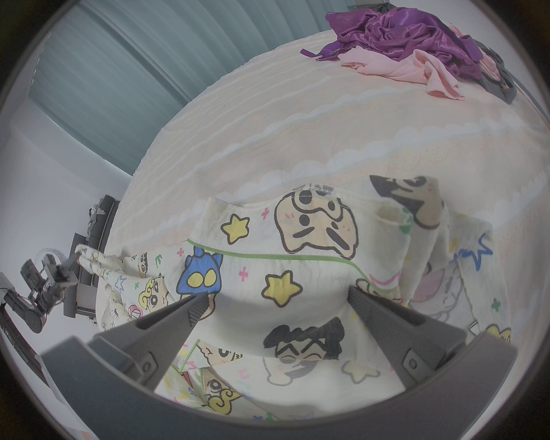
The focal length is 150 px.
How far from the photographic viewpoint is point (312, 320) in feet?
0.23

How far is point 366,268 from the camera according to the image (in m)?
0.07

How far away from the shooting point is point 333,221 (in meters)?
0.08

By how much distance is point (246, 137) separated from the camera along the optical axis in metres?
0.17

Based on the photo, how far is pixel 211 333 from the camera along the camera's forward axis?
0.08 m

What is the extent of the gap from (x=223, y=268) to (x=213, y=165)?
13.7 centimetres

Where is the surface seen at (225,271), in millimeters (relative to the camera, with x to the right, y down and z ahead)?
(-34, 34, 96)

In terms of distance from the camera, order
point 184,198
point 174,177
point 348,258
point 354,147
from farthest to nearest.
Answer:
1. point 174,177
2. point 184,198
3. point 354,147
4. point 348,258

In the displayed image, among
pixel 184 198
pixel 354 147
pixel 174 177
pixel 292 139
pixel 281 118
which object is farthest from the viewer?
pixel 174 177

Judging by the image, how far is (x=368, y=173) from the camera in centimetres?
8.6

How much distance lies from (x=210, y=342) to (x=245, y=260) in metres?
0.06

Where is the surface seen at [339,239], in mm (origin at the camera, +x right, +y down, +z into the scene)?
(36, 10, 77)

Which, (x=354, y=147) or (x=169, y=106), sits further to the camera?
(x=169, y=106)

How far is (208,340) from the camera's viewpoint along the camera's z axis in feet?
0.26

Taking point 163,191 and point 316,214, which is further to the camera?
point 163,191

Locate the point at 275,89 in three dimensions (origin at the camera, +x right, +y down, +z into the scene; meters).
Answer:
(0.002, -0.228, 0.206)

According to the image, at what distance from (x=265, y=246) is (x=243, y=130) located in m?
0.17

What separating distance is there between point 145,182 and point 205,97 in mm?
484

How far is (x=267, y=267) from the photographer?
0.285 ft

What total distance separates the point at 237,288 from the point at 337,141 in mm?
131

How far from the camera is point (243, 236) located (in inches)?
4.11

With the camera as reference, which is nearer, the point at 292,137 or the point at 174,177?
the point at 292,137

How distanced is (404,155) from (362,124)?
0.05 m
